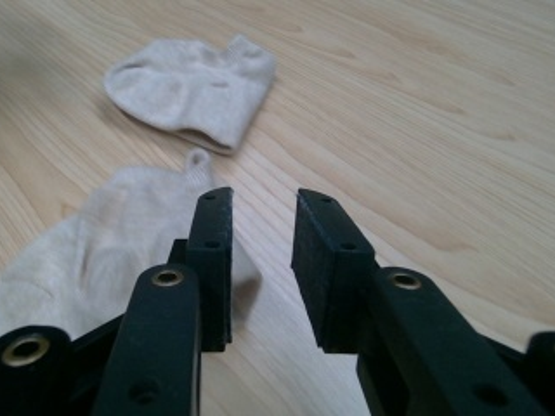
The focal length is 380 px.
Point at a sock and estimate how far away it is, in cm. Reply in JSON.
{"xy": [189, 87], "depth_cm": 21.7}
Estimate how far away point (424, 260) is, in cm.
17.4
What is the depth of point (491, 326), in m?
0.156
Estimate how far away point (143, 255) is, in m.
0.154
